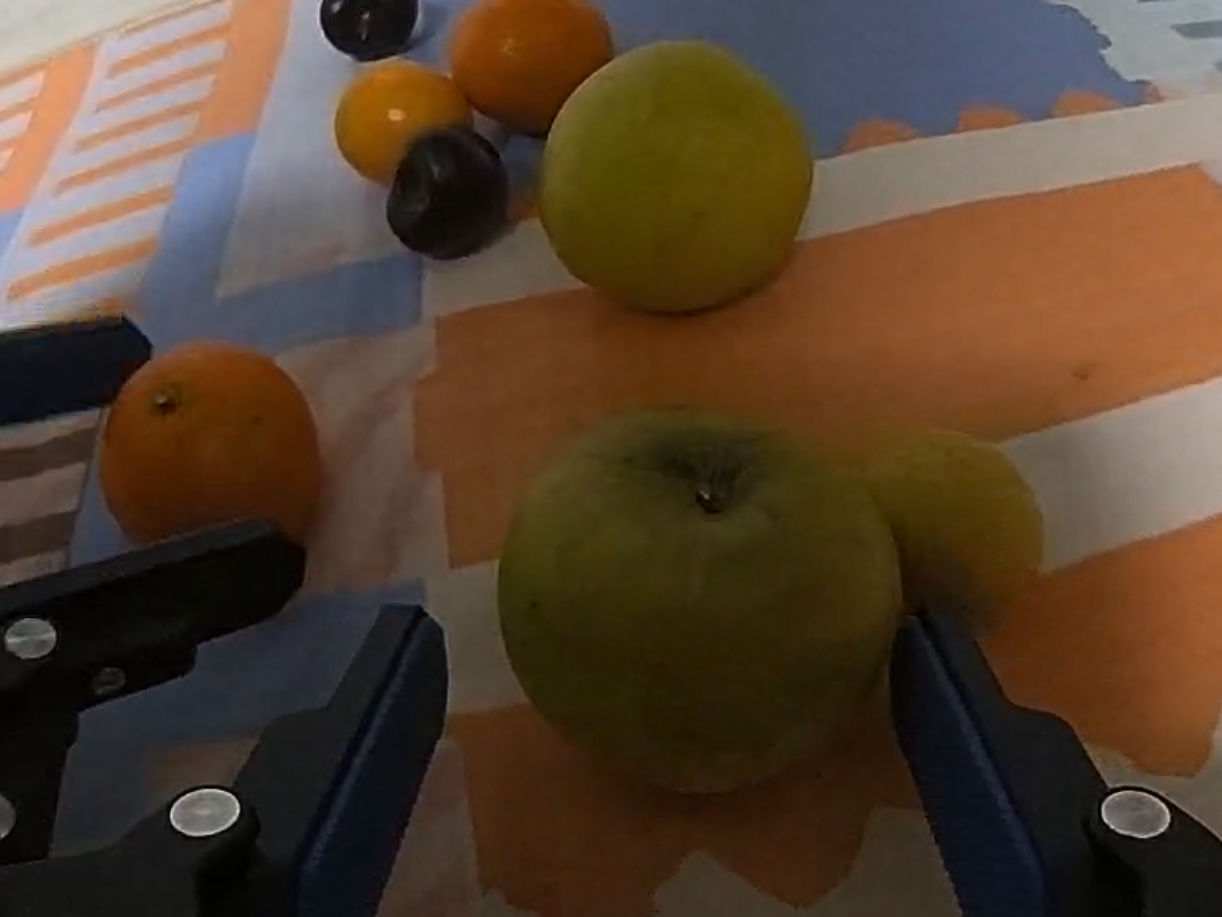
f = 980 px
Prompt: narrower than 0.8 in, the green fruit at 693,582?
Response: No

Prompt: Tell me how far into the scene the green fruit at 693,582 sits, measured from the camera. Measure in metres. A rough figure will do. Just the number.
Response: 0.10

